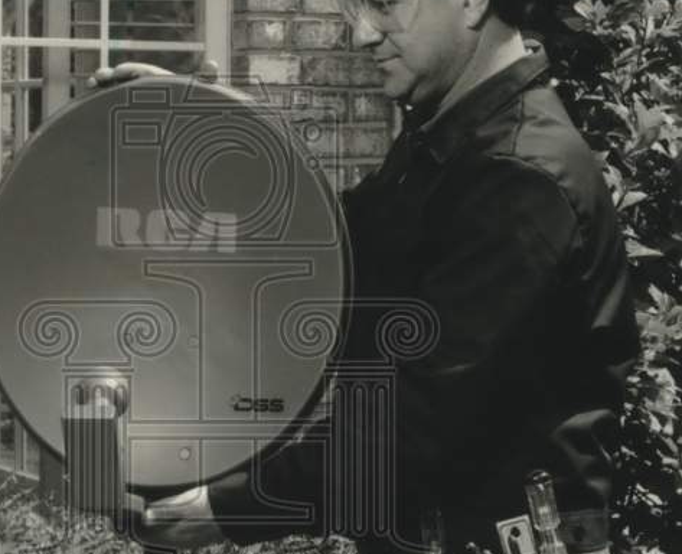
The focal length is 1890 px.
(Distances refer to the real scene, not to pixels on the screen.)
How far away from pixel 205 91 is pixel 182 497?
1.71 ft

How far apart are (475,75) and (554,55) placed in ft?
7.06

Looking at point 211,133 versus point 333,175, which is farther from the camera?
point 333,175

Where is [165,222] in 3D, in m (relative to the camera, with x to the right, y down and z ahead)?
(-0.24, -0.07, 2.52)

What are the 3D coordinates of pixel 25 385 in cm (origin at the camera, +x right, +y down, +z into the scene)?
(-41, 14, 243)

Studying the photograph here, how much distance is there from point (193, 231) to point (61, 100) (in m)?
2.78

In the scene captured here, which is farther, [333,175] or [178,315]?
[333,175]

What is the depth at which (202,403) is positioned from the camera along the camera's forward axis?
251 cm

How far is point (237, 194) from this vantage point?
99.4 inches

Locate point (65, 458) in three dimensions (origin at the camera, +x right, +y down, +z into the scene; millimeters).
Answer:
(-345, 227, 2359)

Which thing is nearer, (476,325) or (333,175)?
(476,325)

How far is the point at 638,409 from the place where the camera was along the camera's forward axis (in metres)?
4.53

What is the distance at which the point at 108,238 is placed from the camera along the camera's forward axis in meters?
2.52

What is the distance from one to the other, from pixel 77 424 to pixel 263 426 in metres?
0.25

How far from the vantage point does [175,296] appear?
100 inches

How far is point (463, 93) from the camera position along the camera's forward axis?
2.69 m

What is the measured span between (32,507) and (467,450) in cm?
245

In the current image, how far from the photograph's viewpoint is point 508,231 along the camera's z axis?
2.52m

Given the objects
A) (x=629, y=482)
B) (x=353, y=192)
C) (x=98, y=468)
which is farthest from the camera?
(x=629, y=482)

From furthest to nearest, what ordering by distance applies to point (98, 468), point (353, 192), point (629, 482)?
point (629, 482), point (353, 192), point (98, 468)

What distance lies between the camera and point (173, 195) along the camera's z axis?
253cm

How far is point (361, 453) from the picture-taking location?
2.80 m

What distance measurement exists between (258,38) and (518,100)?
267 cm
